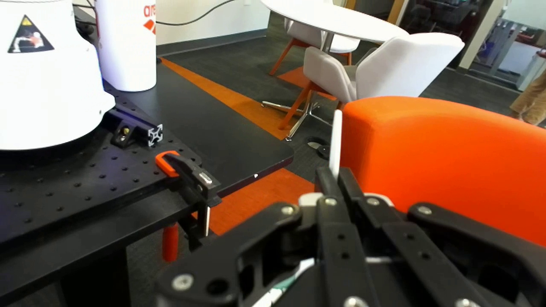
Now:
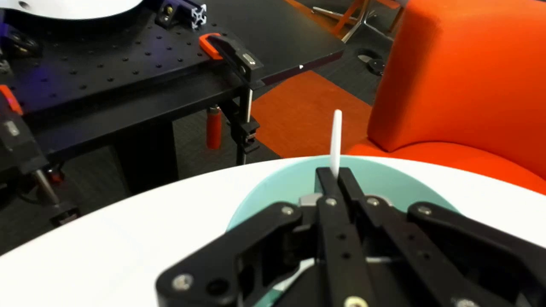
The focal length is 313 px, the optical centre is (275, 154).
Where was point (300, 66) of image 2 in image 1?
[255, 175]
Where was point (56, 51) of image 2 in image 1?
[2, 182]
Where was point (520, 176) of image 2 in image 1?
hidden
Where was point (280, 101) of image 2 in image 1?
[237, 191]
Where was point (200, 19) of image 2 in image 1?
[157, 137]
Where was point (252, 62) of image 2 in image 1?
[209, 181]
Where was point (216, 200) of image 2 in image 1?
out of view
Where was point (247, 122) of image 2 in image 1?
[205, 236]
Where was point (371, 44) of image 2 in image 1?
[318, 132]
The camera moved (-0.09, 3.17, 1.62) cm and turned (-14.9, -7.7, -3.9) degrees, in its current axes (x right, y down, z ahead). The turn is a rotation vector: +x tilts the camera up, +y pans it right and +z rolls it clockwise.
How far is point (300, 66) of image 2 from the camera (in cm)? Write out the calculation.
In image 1: (255, 175)
Lens distortion: small
With the camera's turn undone = (255, 175) rotated by (14.9, 7.7, 3.9) degrees = (299, 93)
Disparity in y = 93 − 66 = 27 px
Pixels from centre = 93 − 154 = -61 px
Depth = (focal length × move down − pixels from centre × move ahead) ÷ disparity = (313 × 3.17 − (-61) × 1.62) ÷ 27 = (992.21 − (-98.82)) ÷ 27 = 1091.03 ÷ 27 = 40.4 cm
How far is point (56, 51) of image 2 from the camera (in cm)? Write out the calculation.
In image 1: (2, 182)
Lens distortion: small
With the camera's turn undone = (2, 182) rotated by (14.9, 7.7, 3.9) degrees = (66, 85)
Disparity in y = 85 − 51 = 34 px
Pixels from centre = 85 − 154 = -69 px
Depth = (focal length × move down − pixels from centre × move ahead) ÷ disparity = (313 × 3.17 − (-69) × 1.62) ÷ 34 = (992.21 − (-111.78)) ÷ 34 = 1103.99 ÷ 34 = 32.5 cm
